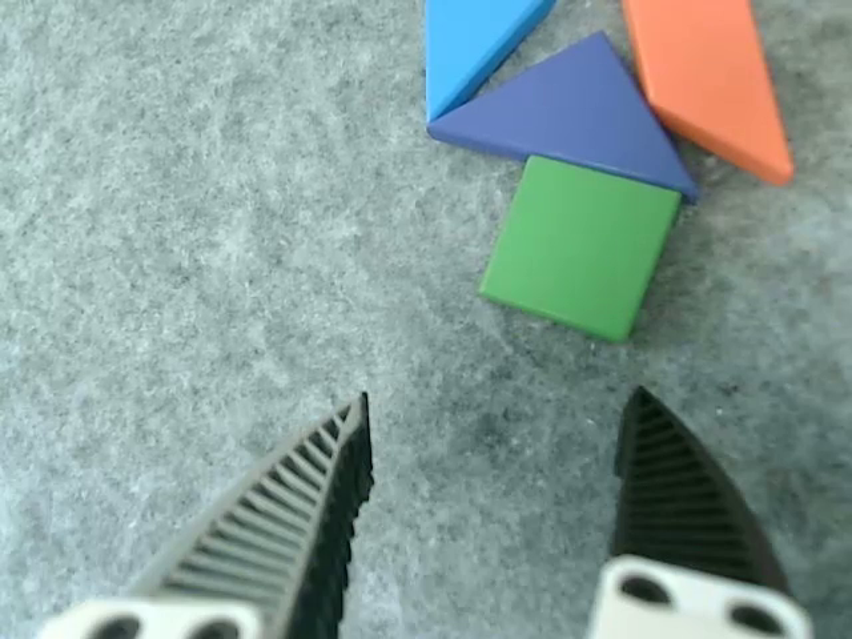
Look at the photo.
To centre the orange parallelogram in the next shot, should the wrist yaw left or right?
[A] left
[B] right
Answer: [B] right
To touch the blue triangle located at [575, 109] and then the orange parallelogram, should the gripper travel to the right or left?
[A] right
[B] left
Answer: [A] right
